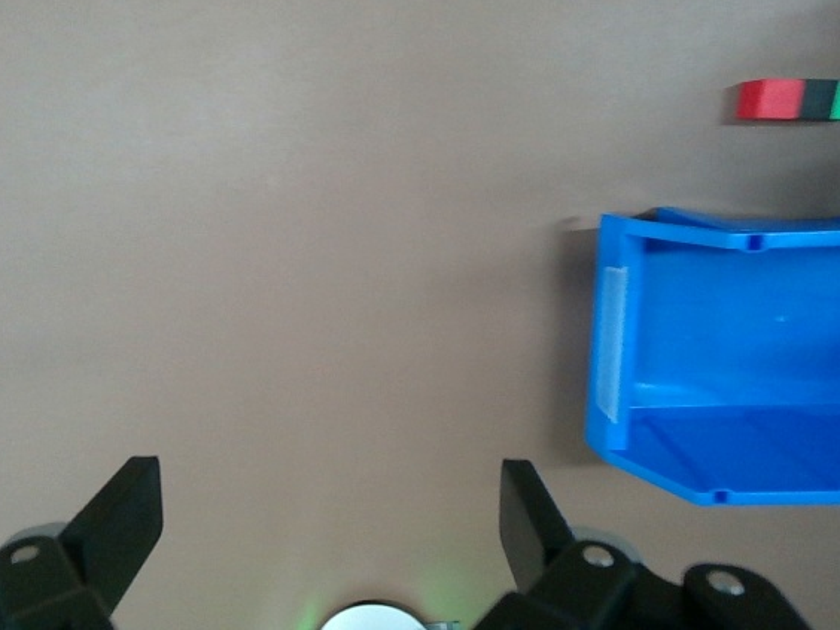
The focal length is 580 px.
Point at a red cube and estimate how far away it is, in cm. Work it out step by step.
Location: (770, 97)
Endpoints: (770, 79), (770, 118)
Size in the image = 118 - 79 = 39 px
True size ~ 3.4 cm
Depth = focal length * true size / size in the image = 580 * 3.4 / 39 = 50.6 cm
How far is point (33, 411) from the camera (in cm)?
65.7
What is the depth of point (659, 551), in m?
0.672
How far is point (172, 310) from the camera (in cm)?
62.3
